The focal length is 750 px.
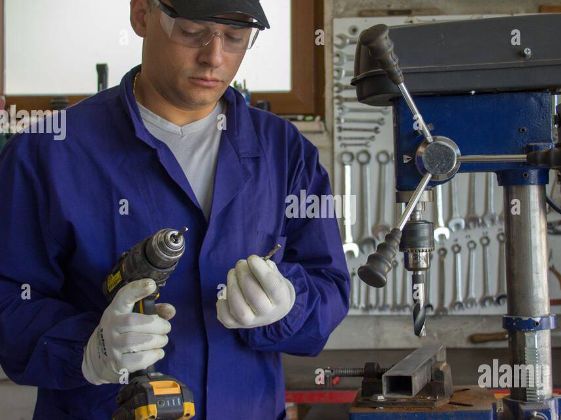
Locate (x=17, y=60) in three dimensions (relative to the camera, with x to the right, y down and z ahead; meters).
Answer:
(-1.16, -0.66, 3.40)

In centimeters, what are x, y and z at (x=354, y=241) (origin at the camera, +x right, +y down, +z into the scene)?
(30, 13, 306)

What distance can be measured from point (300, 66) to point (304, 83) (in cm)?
7

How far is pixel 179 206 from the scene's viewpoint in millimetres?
1299

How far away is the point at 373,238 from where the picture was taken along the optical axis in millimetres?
3065

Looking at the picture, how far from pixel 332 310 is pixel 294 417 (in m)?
1.77

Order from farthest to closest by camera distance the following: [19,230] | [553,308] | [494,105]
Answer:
[553,308] → [19,230] → [494,105]

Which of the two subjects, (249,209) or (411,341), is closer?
(249,209)

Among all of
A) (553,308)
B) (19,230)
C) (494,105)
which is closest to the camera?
(494,105)

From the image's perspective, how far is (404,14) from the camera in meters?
3.09

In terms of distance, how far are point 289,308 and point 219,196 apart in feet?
0.79

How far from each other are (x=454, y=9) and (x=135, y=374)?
2.40 m

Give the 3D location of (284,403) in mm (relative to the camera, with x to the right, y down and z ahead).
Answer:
(7, 369, 1411)

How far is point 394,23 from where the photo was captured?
3.04m

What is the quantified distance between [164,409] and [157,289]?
18 centimetres

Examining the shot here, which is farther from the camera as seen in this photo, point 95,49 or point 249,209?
point 95,49

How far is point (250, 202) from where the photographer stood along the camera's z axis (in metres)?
1.33

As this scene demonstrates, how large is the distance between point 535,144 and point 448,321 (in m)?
2.13

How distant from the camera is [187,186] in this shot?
4.24 feet

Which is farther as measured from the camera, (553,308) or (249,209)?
(553,308)

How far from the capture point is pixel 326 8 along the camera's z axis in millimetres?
3145

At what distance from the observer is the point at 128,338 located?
1099 millimetres

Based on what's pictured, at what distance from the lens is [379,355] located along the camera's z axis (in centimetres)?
297
